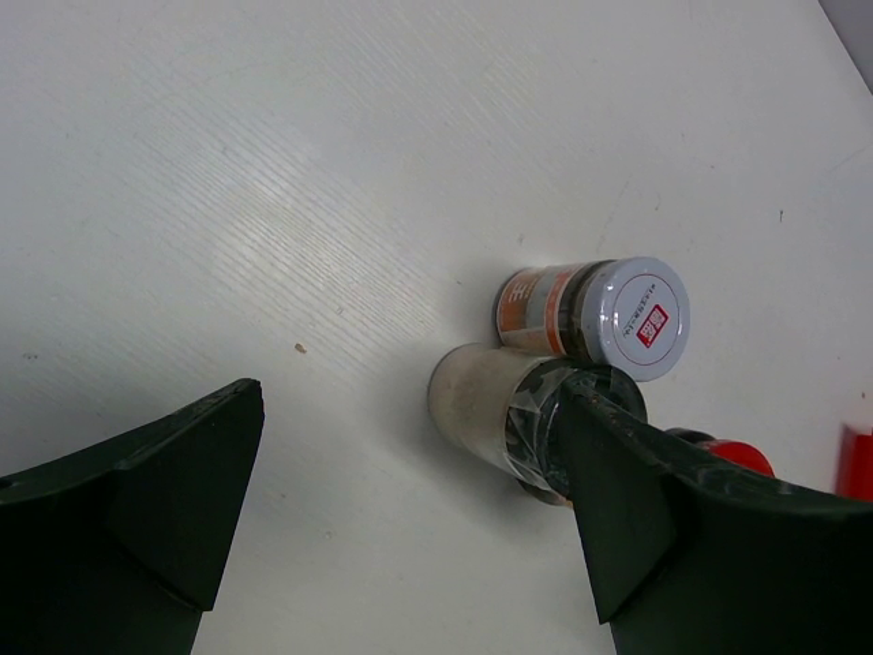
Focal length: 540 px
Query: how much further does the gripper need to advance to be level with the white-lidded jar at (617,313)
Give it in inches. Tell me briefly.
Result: 3.3 inches forward.
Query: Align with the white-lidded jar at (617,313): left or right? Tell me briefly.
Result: Right.
